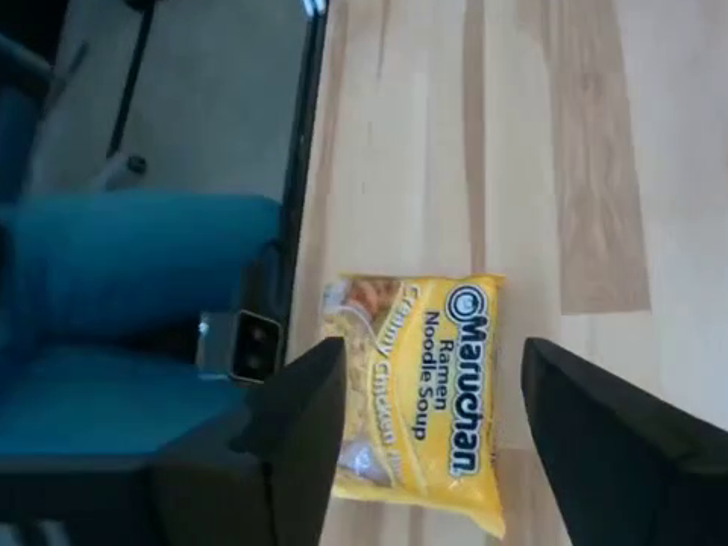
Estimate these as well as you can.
Query: how far the spot at pixel column 706, row 389 from the spot at pixel column 577, row 484
Use metres.
Result: 0.201
Query: What's the camera depth reading for the spot at pixel column 577, row 484, in metres?
Result: 0.078
Query: Identify the one closer to the camera: the spot at pixel column 706, row 389 or the spot at pixel column 382, row 193.
Result: spot at pixel column 706, row 389
Query: what is distance between the spot at pixel column 307, row 161 and the spot at pixel column 513, row 156
Use metres.
Result: 0.167
Query: camera to the spot at pixel column 307, row 161 distance pls
Use metres.
Result: 0.402
Query: What is the range offset of the spot at pixel column 207, row 169 behind the spot at pixel column 513, row 156, in metres?
Result: 1.335
